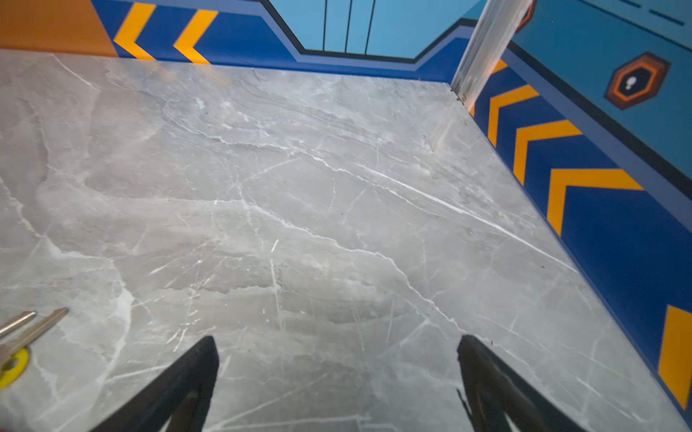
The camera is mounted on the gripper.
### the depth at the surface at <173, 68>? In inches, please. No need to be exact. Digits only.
14

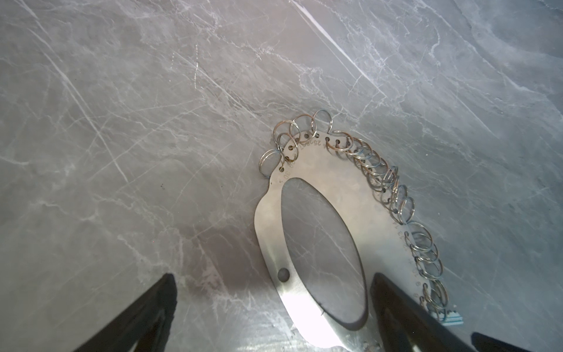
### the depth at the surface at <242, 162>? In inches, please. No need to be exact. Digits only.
6

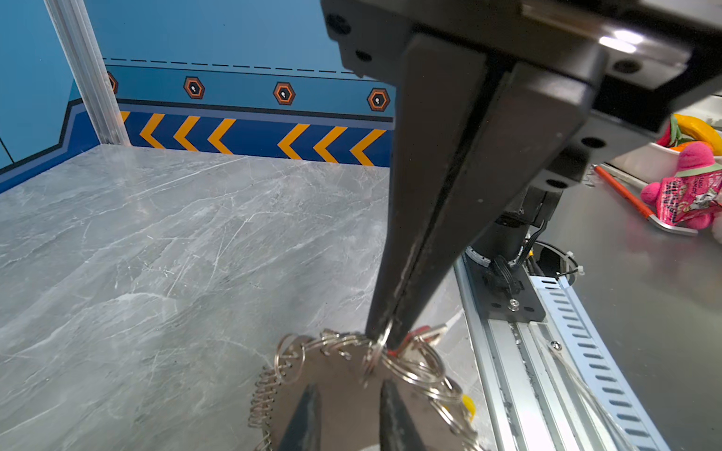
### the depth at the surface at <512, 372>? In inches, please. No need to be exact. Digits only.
12

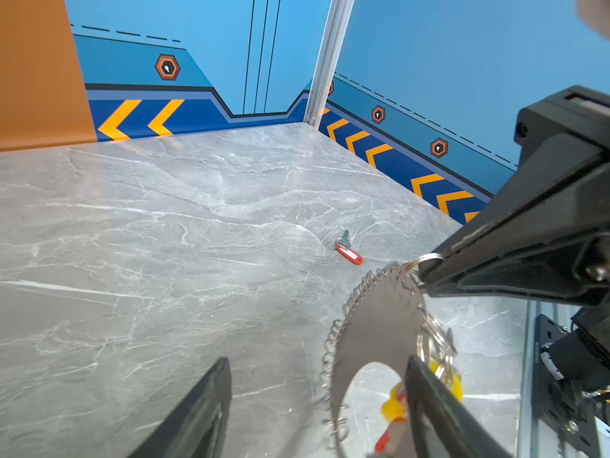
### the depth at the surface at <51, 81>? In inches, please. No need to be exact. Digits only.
16

